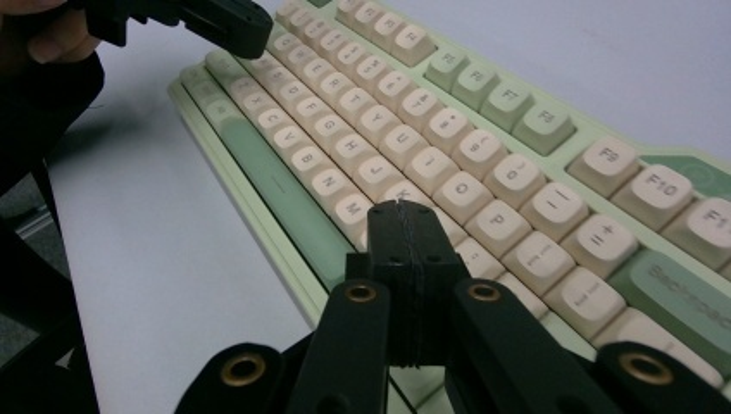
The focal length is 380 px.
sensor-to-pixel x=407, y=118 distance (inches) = 7.0
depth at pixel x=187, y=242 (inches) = 7.9
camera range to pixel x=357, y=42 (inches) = 8.6
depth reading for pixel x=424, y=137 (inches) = 6.8
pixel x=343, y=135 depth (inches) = 7.1
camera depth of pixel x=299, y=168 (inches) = 6.8
